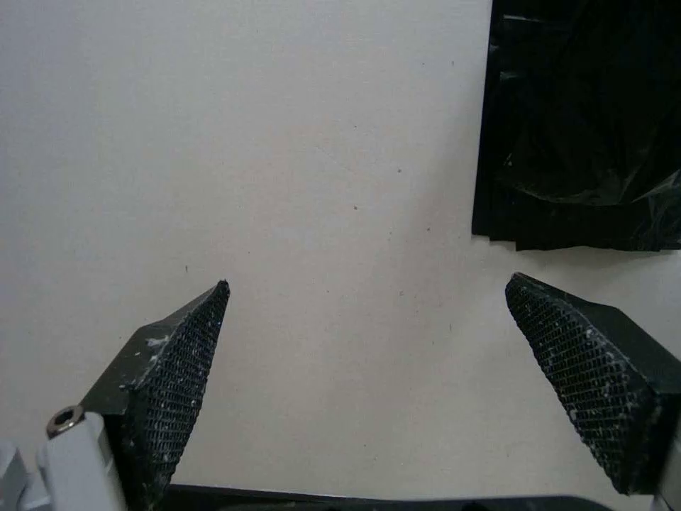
How far apart are the spot at column 167, row 157 and the spot at column 462, row 239 in real space, point to point? Answer in mm. Answer in a sentence. -> My estimate is 443 millimetres.
Say the depth of the spot at column 120, row 79. Answer in mm. Tell me briefly. -> Roughly 496 millimetres.
how far between the spot at column 538, row 244 and the spot at column 483, row 228
Answer in mm. Answer in a sentence. -> The distance is about 79 millimetres.
how far the spot at column 120, row 79 from the spot at column 204, row 223
Answer in mm. Tell me briefly. -> ~193 millimetres
